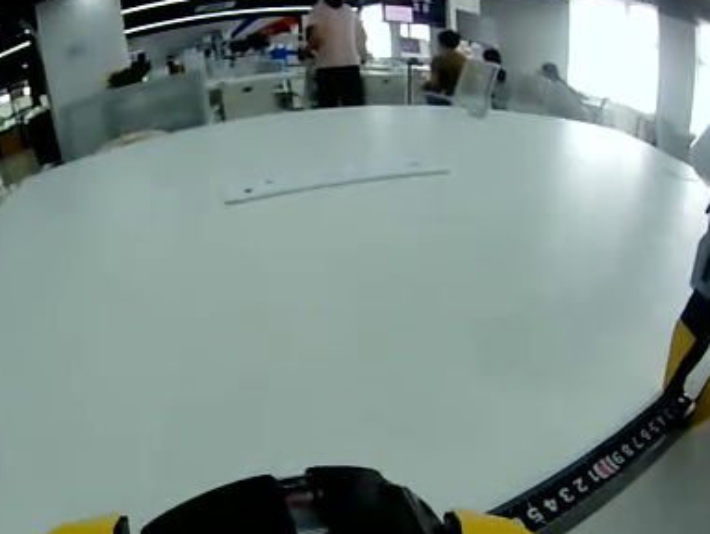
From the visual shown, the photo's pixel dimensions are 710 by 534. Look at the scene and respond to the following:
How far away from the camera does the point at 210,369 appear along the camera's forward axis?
207 millimetres

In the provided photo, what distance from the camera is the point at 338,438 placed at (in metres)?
0.172

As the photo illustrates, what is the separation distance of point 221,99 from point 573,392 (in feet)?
9.959

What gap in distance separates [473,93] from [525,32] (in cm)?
291.2

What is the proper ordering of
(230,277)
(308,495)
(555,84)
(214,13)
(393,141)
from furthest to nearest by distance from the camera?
(214,13) > (555,84) > (393,141) > (230,277) > (308,495)

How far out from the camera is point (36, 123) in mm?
3801

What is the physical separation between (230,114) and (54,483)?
2993 mm

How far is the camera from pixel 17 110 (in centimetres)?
365.8

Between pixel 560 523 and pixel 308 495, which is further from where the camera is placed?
pixel 560 523

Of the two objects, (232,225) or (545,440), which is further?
(232,225)

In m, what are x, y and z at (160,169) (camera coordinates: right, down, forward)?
(-0.311, -0.170, 0.576)

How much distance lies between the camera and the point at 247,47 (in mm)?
4914

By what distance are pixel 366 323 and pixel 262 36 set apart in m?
5.953

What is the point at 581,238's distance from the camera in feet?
1.228

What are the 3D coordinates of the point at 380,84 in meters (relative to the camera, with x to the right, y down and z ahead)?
(0.259, -1.572, 3.120)

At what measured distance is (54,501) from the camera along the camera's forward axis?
12.1cm

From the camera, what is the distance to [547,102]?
3154mm

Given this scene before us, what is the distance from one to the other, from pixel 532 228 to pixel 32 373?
459mm

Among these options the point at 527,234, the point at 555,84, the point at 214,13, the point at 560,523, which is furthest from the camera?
the point at 214,13

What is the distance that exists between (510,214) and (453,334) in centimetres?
22.9

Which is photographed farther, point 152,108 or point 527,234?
point 152,108

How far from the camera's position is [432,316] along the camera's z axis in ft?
0.833

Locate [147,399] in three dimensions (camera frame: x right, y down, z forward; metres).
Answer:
(-0.113, 0.071, 0.184)
